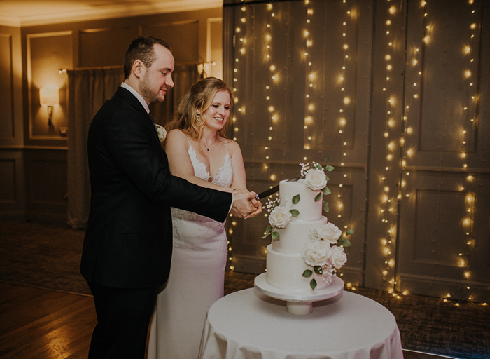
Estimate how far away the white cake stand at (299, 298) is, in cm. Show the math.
Endpoints: (253, 285), (344, 288)
Actual span ≈ 34.9 cm
Apparent span = √((344 − 253)² + (288 − 285)²) = 91 px
Focal length ≈ 440 px
Distance from the camera = focal length × actual span ÷ apparent span = 440 × 34.9 ÷ 91 = 168.7 cm
